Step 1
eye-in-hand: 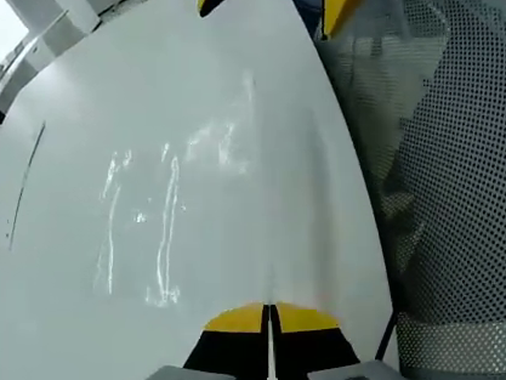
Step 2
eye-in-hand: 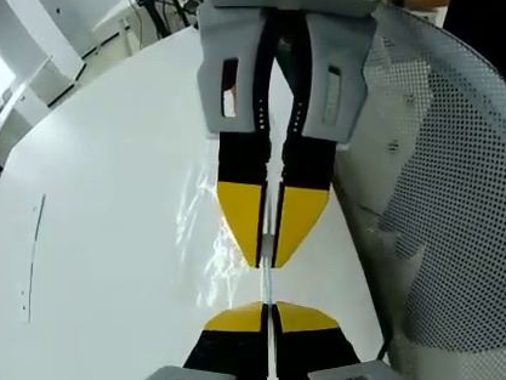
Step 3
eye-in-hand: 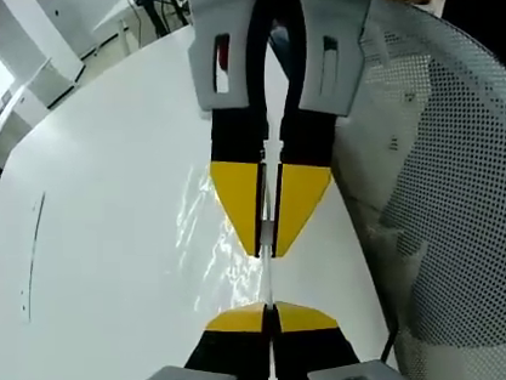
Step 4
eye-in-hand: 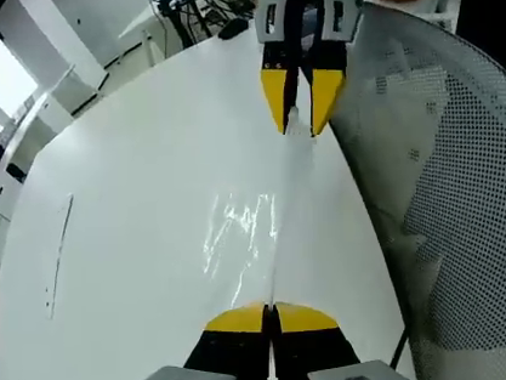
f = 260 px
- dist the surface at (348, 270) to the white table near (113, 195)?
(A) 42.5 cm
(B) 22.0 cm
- (A) 42.5 cm
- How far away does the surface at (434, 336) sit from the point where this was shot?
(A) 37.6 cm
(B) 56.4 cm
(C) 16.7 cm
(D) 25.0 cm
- (C) 16.7 cm
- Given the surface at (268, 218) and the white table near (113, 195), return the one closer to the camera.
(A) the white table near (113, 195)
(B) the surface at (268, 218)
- (B) the surface at (268, 218)
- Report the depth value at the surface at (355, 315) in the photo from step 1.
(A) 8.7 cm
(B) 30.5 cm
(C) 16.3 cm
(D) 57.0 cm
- (C) 16.3 cm
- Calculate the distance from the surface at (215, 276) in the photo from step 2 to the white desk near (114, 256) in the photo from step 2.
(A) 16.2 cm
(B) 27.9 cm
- (A) 16.2 cm
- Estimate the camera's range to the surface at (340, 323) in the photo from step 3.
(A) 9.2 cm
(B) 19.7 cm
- (B) 19.7 cm
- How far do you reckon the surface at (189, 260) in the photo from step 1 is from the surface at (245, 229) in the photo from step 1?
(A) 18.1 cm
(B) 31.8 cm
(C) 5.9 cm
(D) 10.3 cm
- (C) 5.9 cm
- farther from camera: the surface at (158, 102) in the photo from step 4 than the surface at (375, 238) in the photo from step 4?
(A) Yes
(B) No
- (A) Yes
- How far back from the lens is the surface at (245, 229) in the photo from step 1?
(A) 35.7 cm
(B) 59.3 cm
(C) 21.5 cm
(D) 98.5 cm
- (C) 21.5 cm
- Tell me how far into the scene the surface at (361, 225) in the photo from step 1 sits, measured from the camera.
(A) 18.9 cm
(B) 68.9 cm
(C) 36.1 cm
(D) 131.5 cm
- (A) 18.9 cm
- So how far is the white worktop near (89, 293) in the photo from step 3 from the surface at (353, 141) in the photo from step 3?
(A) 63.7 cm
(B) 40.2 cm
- (B) 40.2 cm
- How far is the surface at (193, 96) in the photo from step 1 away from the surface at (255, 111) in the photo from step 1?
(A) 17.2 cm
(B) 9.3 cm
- (B) 9.3 cm
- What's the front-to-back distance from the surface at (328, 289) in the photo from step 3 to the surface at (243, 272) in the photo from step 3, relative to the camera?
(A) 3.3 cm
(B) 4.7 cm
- (A) 3.3 cm
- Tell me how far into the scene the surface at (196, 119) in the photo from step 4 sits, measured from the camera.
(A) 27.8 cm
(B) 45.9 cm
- (B) 45.9 cm
